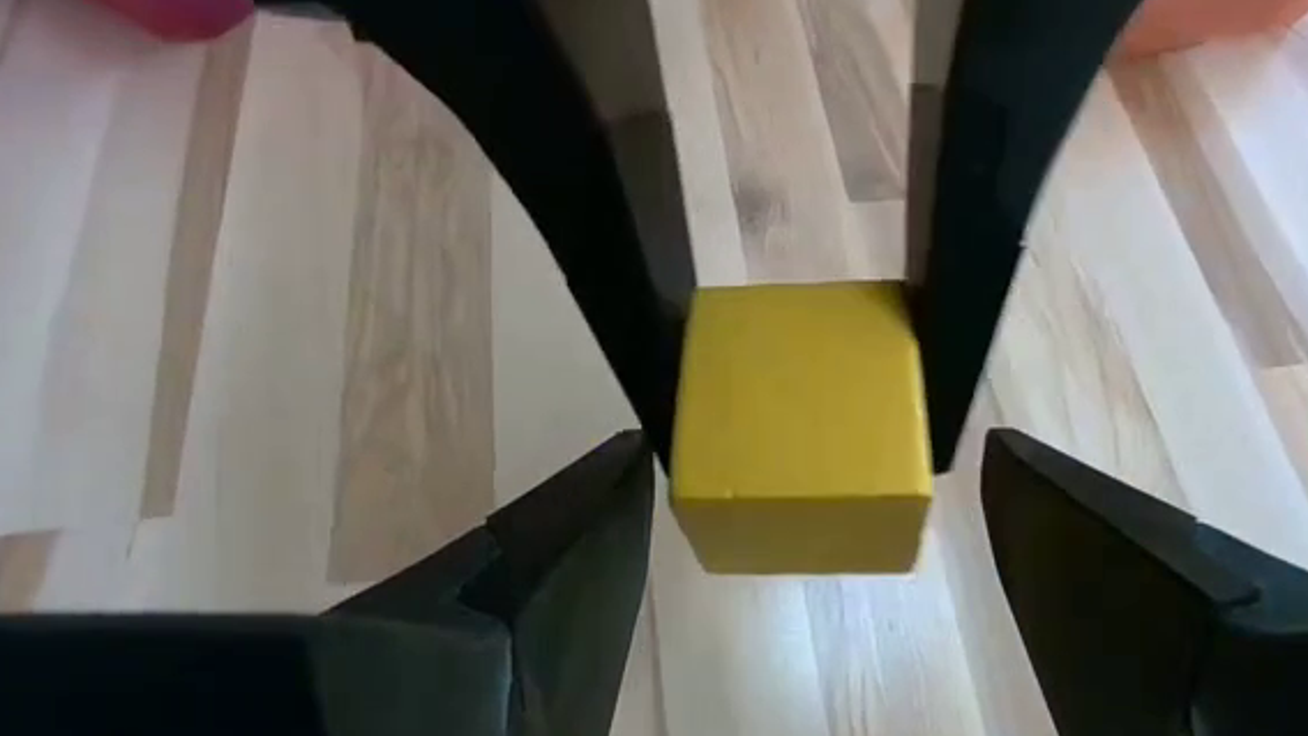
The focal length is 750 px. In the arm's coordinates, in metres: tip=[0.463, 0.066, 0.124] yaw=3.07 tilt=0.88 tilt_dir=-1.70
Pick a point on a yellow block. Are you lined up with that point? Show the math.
Yellow block: at (803, 467)
Spot straight below the gripper: (816, 461)
Error right in the image ≈ -0.005 m
Error up in the image ≈ -0.009 m
Image right, in the arm's axes = (cos(yaw), sin(yaw)) = (cos(3.07), sin(3.07)) = (-0.997, 0.072)
Image up, in the arm's axes = (-sin(yaw), cos(yaw)) = (-0.072, -0.997)
Move = error right × image right + error up × image up = -0.005 × (-0.997, 0.072) + (-0.009) × (-0.072, -0.997) = (0.006, 0.009) m
Goal = tip + move = (0.463, 0.066) + (0.006, 0.009) = (0.469, 0.075) m
Length of the move = √(0.006² + 0.009²) = 0.011 m
Lined up (within 0.02 m)? 0.011 < 0.02, so yes
